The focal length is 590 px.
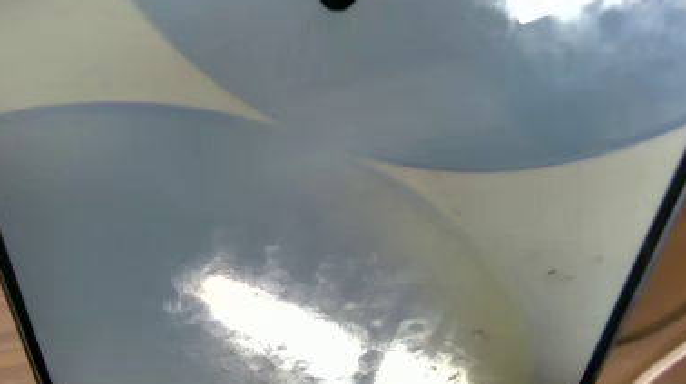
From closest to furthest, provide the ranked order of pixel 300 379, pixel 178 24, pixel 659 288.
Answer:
pixel 178 24 → pixel 300 379 → pixel 659 288

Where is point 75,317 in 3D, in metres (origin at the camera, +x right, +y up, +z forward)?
(-0.034, -0.016, 0.070)

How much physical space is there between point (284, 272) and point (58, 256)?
1.04 inches

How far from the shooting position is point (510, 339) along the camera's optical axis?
74 millimetres

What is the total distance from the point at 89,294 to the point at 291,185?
0.029 m

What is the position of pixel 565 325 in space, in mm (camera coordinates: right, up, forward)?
(27, -16, 73)

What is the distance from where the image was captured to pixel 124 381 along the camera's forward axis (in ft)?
0.249

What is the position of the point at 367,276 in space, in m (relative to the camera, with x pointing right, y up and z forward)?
(0.003, -0.010, 0.069)

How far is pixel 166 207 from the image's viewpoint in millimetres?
64

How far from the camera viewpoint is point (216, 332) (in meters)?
0.073

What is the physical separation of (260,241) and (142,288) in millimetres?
16

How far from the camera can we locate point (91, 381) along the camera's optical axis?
0.247ft

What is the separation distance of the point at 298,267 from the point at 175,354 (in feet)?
0.070

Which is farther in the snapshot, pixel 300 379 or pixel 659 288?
pixel 659 288

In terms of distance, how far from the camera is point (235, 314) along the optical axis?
7.2 centimetres

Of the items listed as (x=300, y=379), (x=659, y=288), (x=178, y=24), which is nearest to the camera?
(x=178, y=24)

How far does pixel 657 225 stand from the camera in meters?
0.067

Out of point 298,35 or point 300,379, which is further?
point 300,379

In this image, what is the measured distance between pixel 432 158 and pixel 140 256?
35 millimetres

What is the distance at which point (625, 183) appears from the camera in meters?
0.064

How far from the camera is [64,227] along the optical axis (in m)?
0.064

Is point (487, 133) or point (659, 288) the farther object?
point (659, 288)
